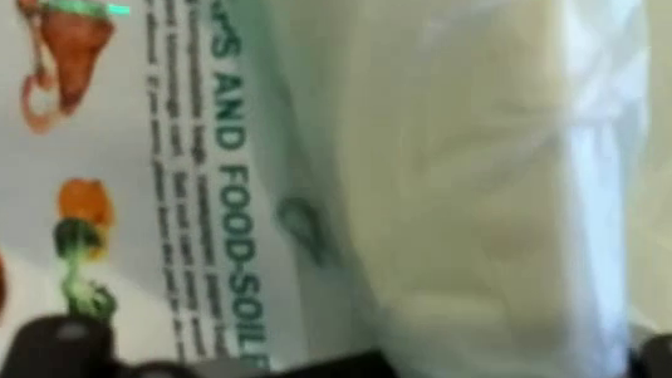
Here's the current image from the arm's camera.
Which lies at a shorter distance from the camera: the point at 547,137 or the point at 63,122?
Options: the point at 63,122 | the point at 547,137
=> the point at 547,137
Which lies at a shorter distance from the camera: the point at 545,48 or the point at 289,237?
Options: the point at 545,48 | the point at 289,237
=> the point at 545,48
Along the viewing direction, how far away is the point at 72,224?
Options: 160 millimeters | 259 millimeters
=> 160 millimeters
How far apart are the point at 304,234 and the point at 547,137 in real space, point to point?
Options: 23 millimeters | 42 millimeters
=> 42 millimeters
